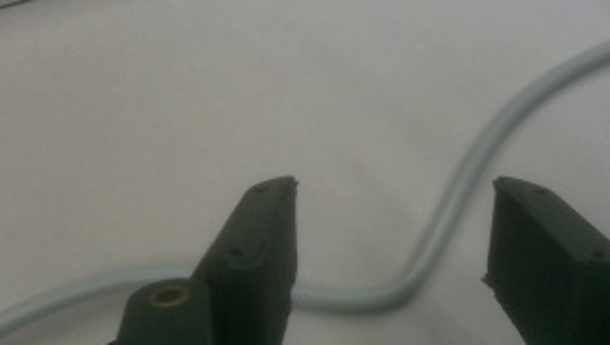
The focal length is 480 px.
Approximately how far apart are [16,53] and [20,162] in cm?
5.8

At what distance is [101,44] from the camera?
0.214m

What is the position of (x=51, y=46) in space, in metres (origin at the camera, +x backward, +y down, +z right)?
(-0.217, -0.054, -0.109)

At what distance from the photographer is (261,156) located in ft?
0.576

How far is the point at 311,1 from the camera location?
210mm

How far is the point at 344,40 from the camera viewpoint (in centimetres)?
19.7

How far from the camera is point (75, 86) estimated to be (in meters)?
0.204

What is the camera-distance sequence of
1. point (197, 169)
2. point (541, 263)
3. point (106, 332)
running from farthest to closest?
1. point (197, 169)
2. point (106, 332)
3. point (541, 263)

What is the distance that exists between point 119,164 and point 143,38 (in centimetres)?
6.3

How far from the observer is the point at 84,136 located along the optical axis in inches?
7.53

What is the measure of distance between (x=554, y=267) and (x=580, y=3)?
164mm

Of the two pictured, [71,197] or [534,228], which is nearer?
[534,228]

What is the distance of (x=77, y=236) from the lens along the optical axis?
0.562 feet

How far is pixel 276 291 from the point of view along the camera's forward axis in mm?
79

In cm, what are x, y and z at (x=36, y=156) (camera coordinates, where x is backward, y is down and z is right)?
(-19.0, -0.6, -10.1)

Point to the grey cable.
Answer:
(501, 127)

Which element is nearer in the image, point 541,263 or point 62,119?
point 541,263

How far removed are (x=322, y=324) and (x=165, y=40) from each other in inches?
5.44
